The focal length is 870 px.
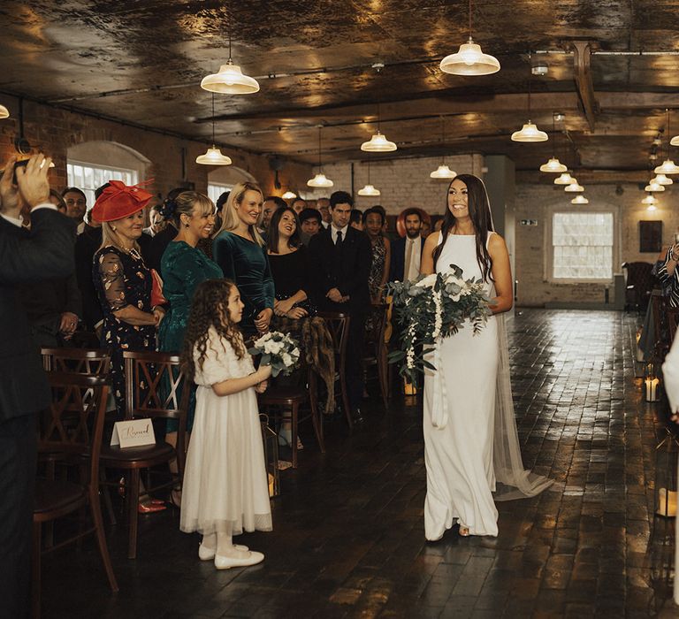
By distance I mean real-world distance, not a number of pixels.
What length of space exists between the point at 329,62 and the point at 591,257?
52.6 ft

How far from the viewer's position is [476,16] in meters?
7.49

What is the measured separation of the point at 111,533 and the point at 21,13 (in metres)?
4.57

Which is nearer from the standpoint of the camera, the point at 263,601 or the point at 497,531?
the point at 263,601

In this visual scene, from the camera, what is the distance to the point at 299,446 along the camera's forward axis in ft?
20.7

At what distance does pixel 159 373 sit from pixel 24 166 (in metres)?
1.74

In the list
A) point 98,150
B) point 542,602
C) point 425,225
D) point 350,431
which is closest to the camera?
point 542,602

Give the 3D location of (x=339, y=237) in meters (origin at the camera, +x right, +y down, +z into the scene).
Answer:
(0.00, -0.61, 7.34)

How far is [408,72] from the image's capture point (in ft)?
32.5

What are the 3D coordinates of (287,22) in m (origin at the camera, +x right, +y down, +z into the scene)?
(-0.45, -2.48, 7.51)

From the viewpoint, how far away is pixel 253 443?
4.02 meters

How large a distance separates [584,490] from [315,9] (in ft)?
14.3

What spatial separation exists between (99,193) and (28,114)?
20.8ft

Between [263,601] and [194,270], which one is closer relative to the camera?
[263,601]

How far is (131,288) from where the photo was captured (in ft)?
15.5

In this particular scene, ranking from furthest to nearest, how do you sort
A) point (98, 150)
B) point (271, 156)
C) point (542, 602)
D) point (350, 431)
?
point (271, 156), point (98, 150), point (350, 431), point (542, 602)

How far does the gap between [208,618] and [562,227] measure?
2169 cm

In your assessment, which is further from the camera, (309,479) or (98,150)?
(98,150)

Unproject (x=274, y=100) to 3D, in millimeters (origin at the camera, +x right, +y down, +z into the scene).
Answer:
(-856, -2755, 11461)

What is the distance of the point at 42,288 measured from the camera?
317 cm

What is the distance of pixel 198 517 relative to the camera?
3.94 meters

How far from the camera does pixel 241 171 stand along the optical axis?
643 inches

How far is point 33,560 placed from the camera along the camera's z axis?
3242 millimetres
